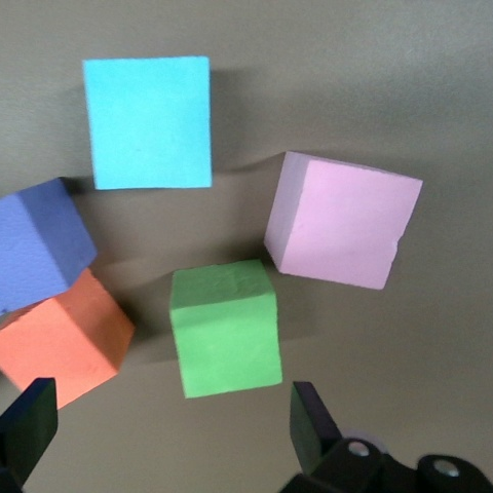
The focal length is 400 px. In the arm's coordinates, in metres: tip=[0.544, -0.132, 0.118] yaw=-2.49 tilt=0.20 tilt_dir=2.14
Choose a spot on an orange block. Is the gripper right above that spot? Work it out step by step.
Orange block: at (71, 338)
Spot straight below the gripper: (183, 327)
Gap right in the image ≈ -0.065 m
Gap up in the image ≈ -0.007 m
Image right, in the arm's axes = (cos(yaw), sin(yaw)) = (cos(-2.49), sin(-2.49)) = (-0.795, -0.606)
Image up, in the arm's axes = (-sin(yaw), cos(yaw)) = (0.606, -0.795)
Move = gap right · image right + gap up · image up = -0.065 · (-0.795, -0.606) + (-0.007) · (0.606, -0.795) = (0.047, 0.045) m
Goal = tip + move = (0.544, -0.132) + (0.047, 0.045) = (0.591, -0.087) m
Distance to move = √(0.047² + 0.045²) = 0.065 m
Lined up (within 0.02 m)? 0.065 ≥ 0.02, so no
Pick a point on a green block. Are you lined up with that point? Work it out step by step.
Green block: at (224, 315)
Spot straight below the gripper: (183, 327)
Gap right in the image ≈ 0.024 m
Gap up in the image ≈ 0.007 m
Image right, in the arm's axes = (cos(yaw), sin(yaw)) = (cos(-2.49), sin(-2.49)) = (-0.795, -0.606)
Image up, in the arm's axes = (-sin(yaw), cos(yaw)) = (0.606, -0.795)
Move = gap right · image right + gap up · image up = 0.024 · (-0.795, -0.606) + 0.007 · (0.606, -0.795) = (-0.015, -0.020) m
Goal = tip + move = (0.544, -0.132) + (-0.015, -0.020) = (0.529, -0.152) m
Distance to move = √((-0.015)² + (-0.020)²) = 0.025 m
Lined up (within 0.02 m)? 0.025 ≥ 0.02, so no
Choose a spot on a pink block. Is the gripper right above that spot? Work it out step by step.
Pink block: at (341, 215)
Spot straight below the gripper: (183, 327)
Gap right in the image ≈ 0.084 m
Gap up in the image ≈ 0.064 m
Image right, in the arm's axes = (cos(yaw), sin(yaw)) = (cos(-2.49), sin(-2.49)) = (-0.795, -0.606)
Image up, in the arm's axes = (-sin(yaw), cos(yaw)) = (0.606, -0.795)
Move = gap right · image right + gap up · image up = 0.084 · (-0.795, -0.606) + 0.064 · (0.606, -0.795) = (-0.028, -0.102) m
Goal = tip + move = (0.544, -0.132) + (-0.028, -0.102) = (0.516, -0.234) m
Distance to move = √((-0.028)² + (-0.102)²) = 0.106 m
Lined up (within 0.02 m)? 0.106 ≥ 0.02, so no
